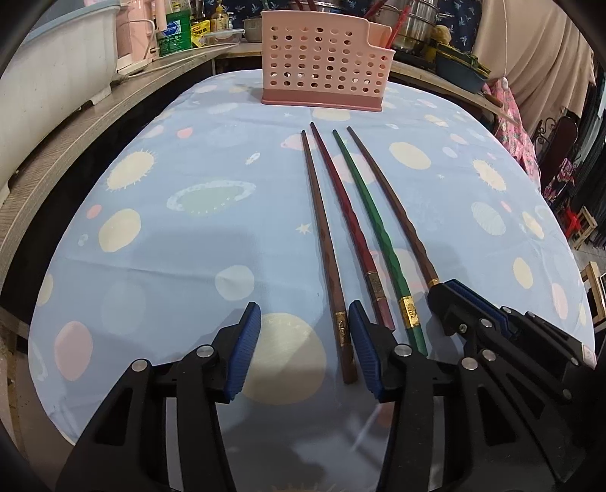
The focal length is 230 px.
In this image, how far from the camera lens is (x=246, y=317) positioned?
0.104 m

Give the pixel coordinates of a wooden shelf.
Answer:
(113,98)

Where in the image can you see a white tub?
(45, 68)

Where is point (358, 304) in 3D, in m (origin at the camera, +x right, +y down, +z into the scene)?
(0.028, 0.030, 0.115)

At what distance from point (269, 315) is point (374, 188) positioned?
13.7cm

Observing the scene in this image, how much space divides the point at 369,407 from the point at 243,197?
0.168 meters

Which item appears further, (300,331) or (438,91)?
(438,91)

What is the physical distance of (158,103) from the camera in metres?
0.295

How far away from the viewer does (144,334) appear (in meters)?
0.110

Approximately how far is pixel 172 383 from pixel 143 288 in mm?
91

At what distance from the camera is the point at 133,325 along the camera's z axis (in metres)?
0.111

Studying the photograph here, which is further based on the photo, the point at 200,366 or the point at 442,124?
the point at 442,124

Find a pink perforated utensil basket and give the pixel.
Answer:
[322,64]

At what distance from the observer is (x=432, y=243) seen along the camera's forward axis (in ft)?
0.531

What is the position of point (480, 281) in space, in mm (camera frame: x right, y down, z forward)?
(139, 29, 144)

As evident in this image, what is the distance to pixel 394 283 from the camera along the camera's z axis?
5.51 inches

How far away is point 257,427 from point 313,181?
179 millimetres

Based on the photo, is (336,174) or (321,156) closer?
(336,174)

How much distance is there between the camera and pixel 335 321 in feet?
0.412

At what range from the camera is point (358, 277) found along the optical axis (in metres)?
0.142
